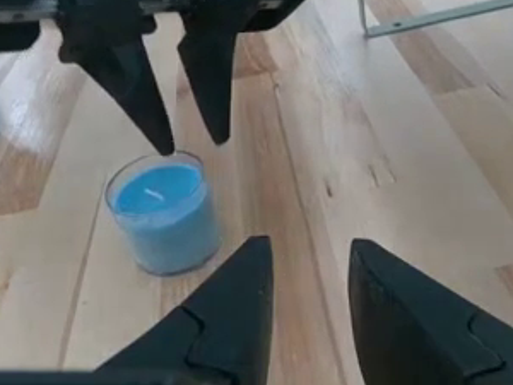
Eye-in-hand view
[request] Check whether the blue candle jar at (x=166, y=213) measures more than 6 cm from side to side.
[reply] Nope
